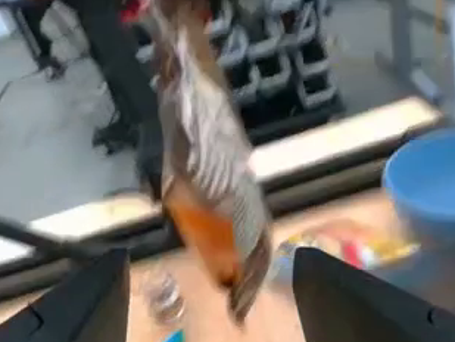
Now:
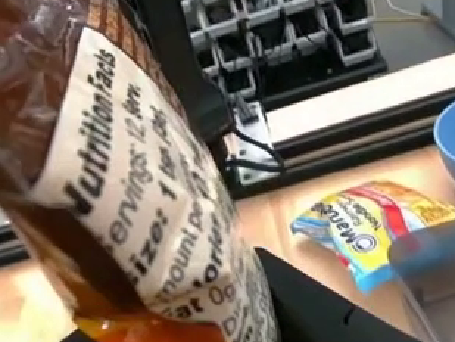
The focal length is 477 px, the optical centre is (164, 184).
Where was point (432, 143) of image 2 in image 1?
[383, 185]
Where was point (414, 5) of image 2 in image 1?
[368, 49]
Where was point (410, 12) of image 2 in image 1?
[364, 55]
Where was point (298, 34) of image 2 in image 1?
[262, 75]
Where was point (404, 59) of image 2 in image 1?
[360, 101]
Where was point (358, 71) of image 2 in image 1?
[318, 111]
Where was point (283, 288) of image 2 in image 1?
on the gripper
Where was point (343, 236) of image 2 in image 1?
hidden
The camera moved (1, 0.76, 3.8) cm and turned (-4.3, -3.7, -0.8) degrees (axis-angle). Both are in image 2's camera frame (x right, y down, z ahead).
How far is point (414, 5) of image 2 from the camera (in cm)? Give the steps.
Same point in image 1: (368, 49)
Lens distortion: small
Without the rotation = (368, 49) rotated by (4.3, 3.7, 0.8) degrees = (413, 8)
Disparity in y = 8 - 5 = 3 px, too small to triangulate
Estimated depth ≈ 260.5 cm
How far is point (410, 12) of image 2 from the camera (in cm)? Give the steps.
Same point in image 1: (364, 55)
Lens distortion: small
Without the rotation = (364, 55) rotated by (4.3, 3.7, 0.8) degrees = (409, 14)
Disparity in y = 14 - 12 = 2 px, too small to triangulate
Estimated depth ≈ 255.9 cm
